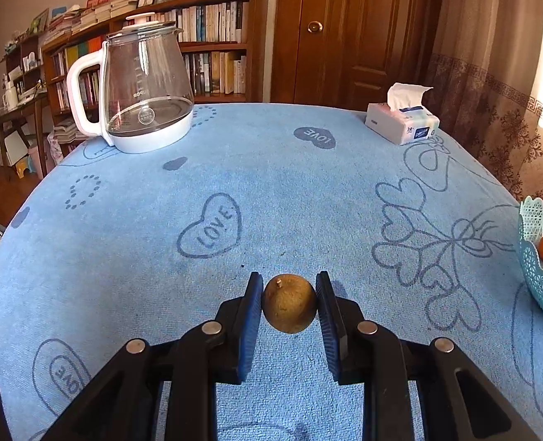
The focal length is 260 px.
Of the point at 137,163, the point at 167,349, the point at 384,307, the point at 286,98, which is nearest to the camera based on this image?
the point at 167,349

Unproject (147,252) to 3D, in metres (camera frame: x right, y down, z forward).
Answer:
(-0.110, 0.029, 0.207)

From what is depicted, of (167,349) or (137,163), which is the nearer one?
(167,349)

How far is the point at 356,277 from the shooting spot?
19.9 centimetres

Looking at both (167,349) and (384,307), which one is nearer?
(167,349)

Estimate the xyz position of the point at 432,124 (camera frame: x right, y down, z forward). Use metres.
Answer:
(0.305, -0.183, 0.390)

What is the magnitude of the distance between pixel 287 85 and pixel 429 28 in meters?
0.846

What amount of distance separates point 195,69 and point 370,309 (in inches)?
51.52

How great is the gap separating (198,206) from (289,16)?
1245 mm

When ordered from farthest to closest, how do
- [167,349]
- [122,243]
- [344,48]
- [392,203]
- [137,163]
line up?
[344,48] → [137,163] → [392,203] → [122,243] → [167,349]

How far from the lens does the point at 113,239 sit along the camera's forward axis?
21.2 centimetres

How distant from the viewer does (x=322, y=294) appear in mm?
104

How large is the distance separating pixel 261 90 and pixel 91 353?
1.350 metres

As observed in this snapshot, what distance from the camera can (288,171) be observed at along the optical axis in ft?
0.996

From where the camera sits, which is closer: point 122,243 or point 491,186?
point 122,243

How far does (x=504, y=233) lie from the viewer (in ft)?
0.769

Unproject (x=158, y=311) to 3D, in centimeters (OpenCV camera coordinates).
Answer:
(-8.5, 6.8, 17.0)

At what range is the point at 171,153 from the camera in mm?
327

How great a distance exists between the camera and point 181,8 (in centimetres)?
86.3

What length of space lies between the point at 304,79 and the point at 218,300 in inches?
51.36

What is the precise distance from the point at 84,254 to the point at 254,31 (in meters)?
1.155

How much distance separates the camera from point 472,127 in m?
0.725

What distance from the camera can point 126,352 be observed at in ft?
0.212
